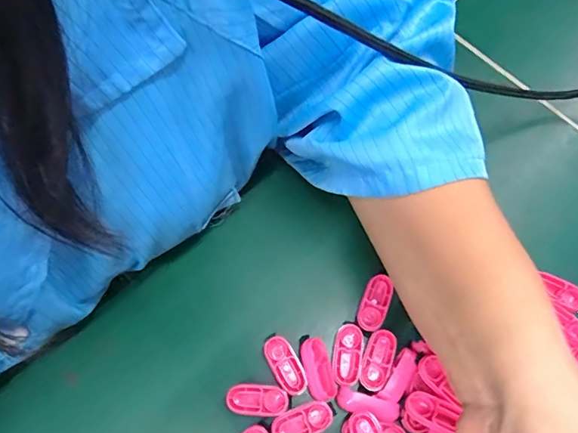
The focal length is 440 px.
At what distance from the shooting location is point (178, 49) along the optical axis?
0.182m

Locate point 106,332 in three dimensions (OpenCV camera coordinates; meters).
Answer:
(-0.137, 0.088, 0.320)

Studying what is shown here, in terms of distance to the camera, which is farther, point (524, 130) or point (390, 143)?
point (524, 130)

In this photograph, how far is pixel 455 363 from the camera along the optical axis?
0.181 metres

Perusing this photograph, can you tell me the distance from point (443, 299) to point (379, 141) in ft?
0.252

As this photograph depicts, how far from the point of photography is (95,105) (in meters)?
0.178

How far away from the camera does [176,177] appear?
216 millimetres

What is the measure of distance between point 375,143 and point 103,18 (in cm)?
12.6

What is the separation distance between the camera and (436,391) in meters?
0.234

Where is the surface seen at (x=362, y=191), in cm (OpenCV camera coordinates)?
(3.8, -1.3, 23.1)

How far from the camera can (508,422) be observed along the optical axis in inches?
5.98

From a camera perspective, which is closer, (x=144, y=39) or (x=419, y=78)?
(x=144, y=39)

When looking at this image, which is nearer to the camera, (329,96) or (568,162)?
(329,96)

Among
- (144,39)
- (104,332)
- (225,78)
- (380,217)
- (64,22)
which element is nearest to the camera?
(64,22)

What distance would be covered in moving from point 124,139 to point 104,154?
0.011 metres

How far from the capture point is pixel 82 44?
160 mm

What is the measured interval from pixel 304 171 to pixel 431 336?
4.95 inches

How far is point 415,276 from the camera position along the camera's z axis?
8.09 inches

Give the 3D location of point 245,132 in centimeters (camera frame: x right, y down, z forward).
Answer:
(-2.3, -4.4, 22.8)

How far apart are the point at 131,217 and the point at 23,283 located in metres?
0.056

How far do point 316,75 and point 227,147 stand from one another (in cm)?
6.1

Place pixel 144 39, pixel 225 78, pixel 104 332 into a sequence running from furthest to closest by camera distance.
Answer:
pixel 104 332
pixel 225 78
pixel 144 39

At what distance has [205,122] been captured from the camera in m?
0.209
